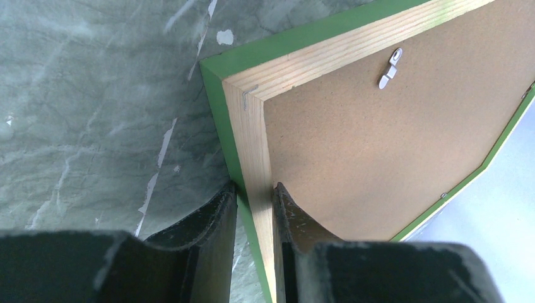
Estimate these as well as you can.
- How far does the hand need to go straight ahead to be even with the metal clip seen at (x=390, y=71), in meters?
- around 0.050 m
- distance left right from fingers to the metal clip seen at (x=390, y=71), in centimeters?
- right 7.4 cm
